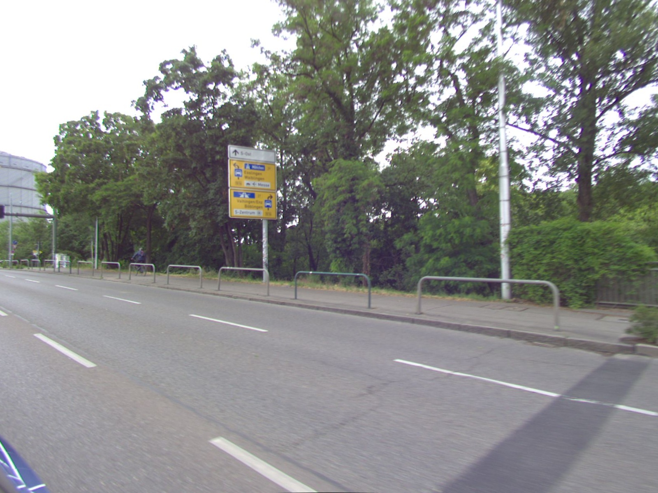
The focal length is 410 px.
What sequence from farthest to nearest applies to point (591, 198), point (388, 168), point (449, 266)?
point (388, 168)
point (591, 198)
point (449, 266)

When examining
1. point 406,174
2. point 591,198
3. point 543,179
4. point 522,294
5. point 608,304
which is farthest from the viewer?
point 406,174

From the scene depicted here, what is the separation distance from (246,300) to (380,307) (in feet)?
16.4

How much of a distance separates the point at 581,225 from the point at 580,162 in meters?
5.49

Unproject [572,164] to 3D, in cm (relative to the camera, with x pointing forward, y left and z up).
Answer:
(1579, -938, 306)

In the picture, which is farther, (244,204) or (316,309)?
(244,204)

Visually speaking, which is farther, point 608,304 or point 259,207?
point 259,207

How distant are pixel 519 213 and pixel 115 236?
104 feet

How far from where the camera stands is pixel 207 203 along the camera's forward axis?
823 inches

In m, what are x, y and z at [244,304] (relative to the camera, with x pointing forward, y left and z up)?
(12.52, 2.56, -1.71)

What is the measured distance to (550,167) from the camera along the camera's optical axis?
19.2 meters

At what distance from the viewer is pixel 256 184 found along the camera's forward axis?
62.3 feet

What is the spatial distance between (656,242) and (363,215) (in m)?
9.02

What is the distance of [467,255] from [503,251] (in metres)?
1.59

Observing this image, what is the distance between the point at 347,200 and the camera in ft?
57.4

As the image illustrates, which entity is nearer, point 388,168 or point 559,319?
point 559,319

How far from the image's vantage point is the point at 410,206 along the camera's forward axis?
3081cm

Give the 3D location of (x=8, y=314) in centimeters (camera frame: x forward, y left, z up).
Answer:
(973, 759, -157)

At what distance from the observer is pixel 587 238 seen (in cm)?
1093

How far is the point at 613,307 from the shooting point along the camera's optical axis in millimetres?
10026

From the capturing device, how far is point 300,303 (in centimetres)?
1196

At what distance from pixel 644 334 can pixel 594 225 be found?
4.58 meters

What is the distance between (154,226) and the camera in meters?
35.3
